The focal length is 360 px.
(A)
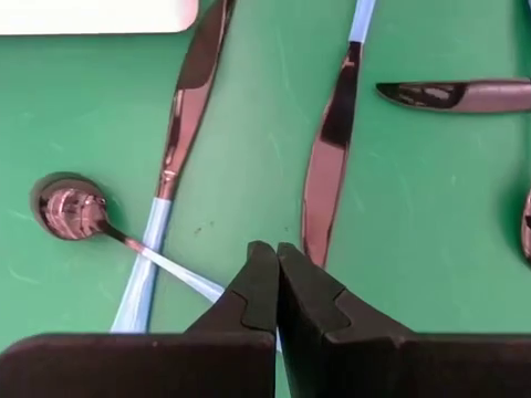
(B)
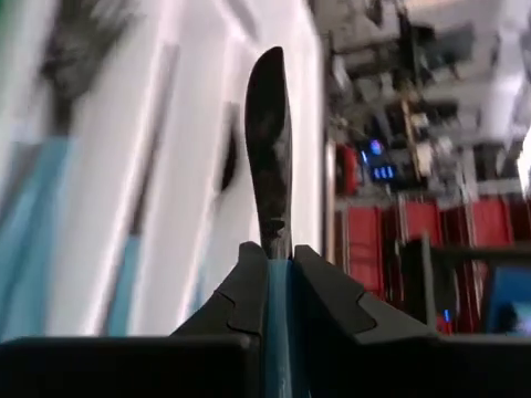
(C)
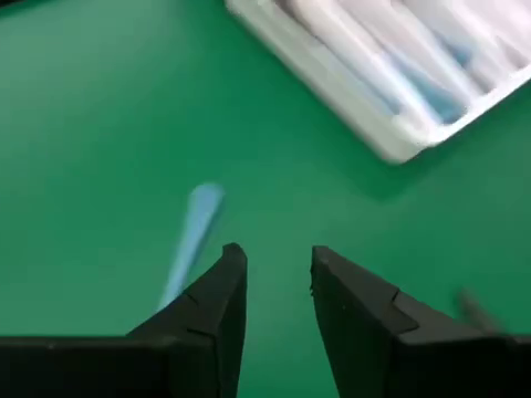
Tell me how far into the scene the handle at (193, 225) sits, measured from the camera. about 26.8 centimeters
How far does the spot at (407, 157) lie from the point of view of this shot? about 29.0 centimeters
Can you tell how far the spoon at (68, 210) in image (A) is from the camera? about 18.0 centimeters
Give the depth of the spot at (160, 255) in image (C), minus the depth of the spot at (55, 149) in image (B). 10.0 centimeters
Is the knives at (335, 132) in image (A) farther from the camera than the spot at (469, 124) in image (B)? no
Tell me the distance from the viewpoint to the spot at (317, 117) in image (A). about 20.0 centimeters
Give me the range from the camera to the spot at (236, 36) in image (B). about 24.0 centimeters
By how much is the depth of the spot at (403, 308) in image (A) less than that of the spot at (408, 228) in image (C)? 11.2 centimeters
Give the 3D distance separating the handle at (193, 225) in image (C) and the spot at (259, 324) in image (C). about 8.6 centimeters
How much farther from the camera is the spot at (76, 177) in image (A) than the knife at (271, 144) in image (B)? 8.9 centimeters
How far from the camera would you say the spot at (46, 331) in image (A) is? about 17.6 centimeters
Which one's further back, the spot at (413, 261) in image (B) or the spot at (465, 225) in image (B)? the spot at (465, 225) in image (B)
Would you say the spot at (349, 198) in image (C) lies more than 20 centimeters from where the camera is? yes
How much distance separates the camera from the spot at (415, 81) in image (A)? about 20.5 centimeters
